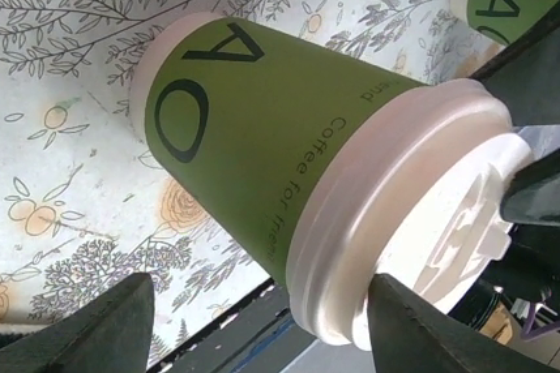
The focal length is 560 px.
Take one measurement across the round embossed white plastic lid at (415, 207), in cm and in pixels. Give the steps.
Actual span ≈ 8.3 cm
Edge pixels: (303, 328), (506, 110)
Span in the image = √((506 − 303)² + (328 − 110)²) = 298 px
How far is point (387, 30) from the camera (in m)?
0.31
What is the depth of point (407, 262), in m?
0.16
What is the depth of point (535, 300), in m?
0.42
